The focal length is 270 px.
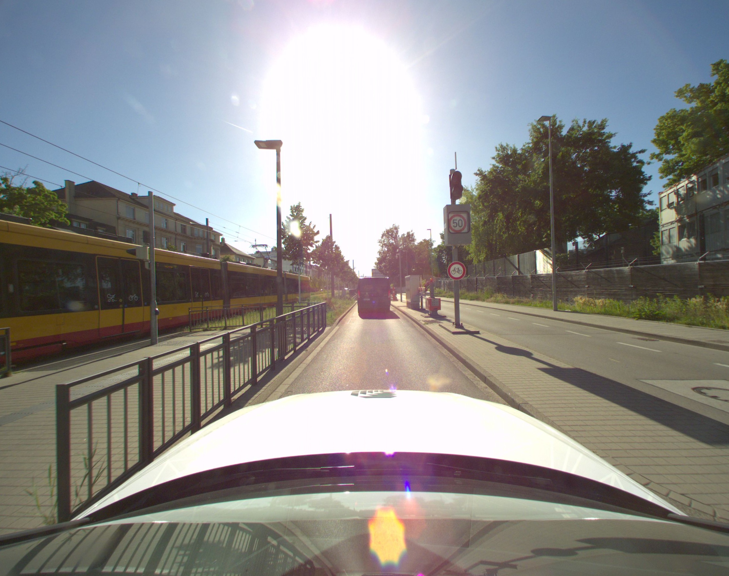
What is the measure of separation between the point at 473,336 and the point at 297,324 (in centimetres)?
455

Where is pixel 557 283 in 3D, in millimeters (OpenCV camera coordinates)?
(11627, -200, 16912)

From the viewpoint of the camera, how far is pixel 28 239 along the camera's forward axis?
6310 mm

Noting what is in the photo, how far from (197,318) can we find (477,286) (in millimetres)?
25651

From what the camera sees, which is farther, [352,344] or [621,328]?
[621,328]

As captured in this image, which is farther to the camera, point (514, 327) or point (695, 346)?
point (514, 327)

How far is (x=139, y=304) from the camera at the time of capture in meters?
9.21

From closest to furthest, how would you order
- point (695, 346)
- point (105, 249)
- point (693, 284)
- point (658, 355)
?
point (658, 355) → point (695, 346) → point (105, 249) → point (693, 284)

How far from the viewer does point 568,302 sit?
52.3 ft

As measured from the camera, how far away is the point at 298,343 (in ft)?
22.0

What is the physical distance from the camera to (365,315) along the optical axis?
46.7ft

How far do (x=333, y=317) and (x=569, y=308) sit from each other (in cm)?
1199

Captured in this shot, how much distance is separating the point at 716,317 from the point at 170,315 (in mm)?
18942

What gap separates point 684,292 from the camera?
1003 cm

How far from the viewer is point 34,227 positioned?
21.2ft

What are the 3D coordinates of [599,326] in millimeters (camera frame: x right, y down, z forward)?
(8264, 1429, 9793)

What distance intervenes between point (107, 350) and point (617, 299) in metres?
19.1

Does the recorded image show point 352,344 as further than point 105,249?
No

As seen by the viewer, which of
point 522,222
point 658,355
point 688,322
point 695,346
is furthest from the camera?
point 522,222

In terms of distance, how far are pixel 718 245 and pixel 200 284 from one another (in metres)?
30.4

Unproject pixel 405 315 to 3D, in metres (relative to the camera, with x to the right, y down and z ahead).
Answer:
(1.84, 1.49, 14.02)

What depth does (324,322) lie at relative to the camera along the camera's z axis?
34.0 ft

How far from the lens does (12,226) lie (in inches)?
238
